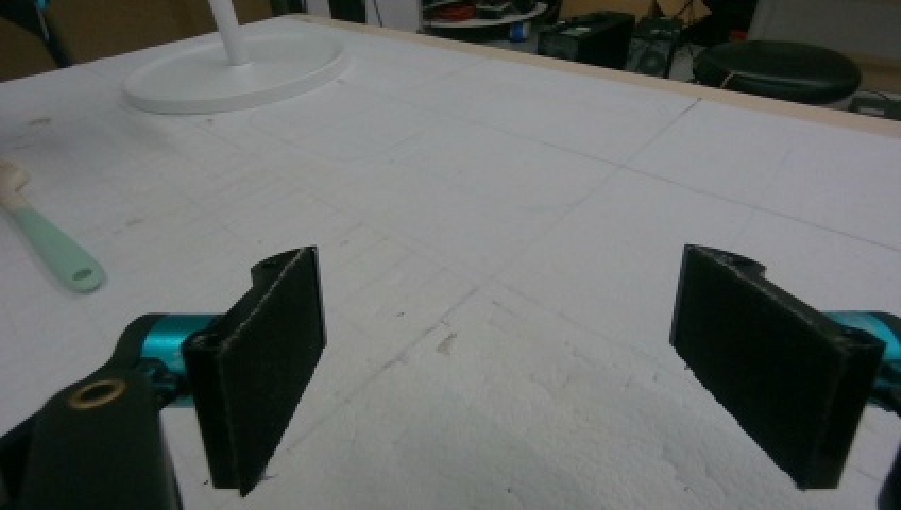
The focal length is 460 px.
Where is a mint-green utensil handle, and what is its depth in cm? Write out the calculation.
Location: (73, 266)
Edges: (44, 260), (68, 236)
Apparent span = √((68 - 44)² + (260 - 236)²) = 34 px
Physical span ≈ 1.8 cm
Distance from the camera = focal length × physical span / apparent span = 460 × 1.8 / 34 = 24.4 cm
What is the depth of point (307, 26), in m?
0.624
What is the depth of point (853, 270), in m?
0.191
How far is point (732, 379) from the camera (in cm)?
8.4
